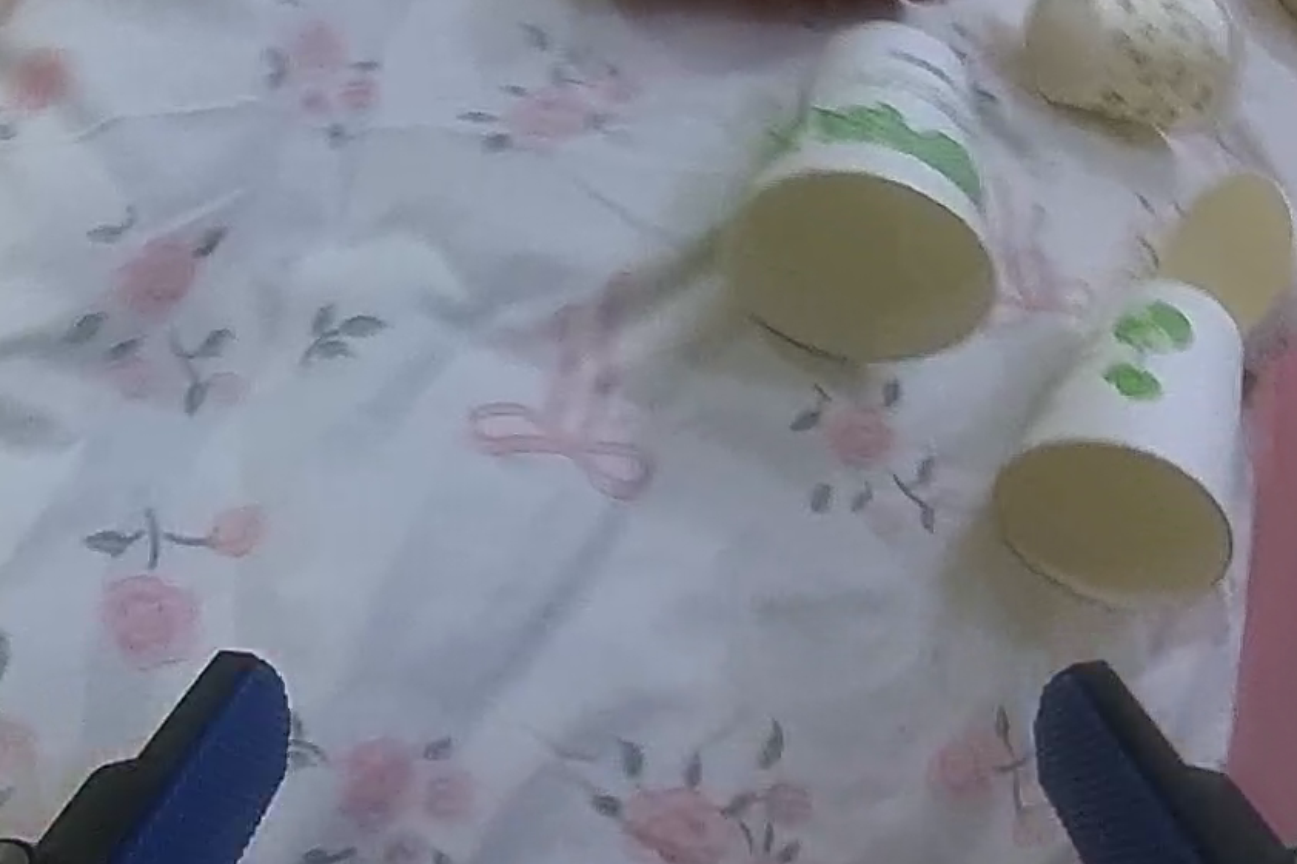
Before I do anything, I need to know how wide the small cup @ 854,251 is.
Approx. 5.6 centimetres.
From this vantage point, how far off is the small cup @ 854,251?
Approx. 22.9 centimetres.
